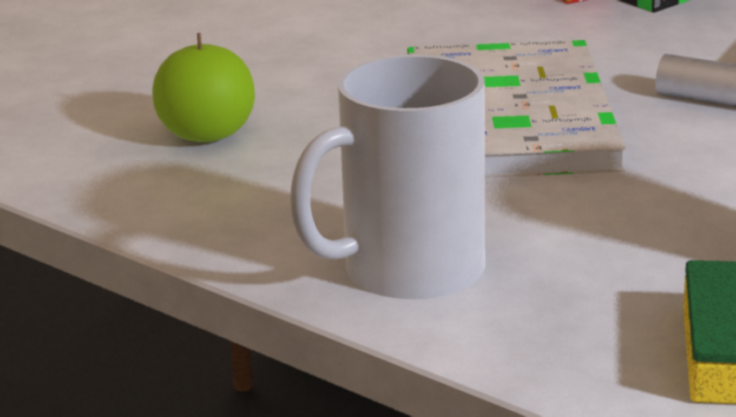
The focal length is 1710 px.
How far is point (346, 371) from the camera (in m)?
0.86
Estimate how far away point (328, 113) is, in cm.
110.2
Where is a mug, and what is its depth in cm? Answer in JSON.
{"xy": [404, 176], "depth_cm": 85.2}
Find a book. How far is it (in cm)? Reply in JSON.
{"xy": [541, 108], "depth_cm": 106.0}
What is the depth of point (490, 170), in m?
1.01
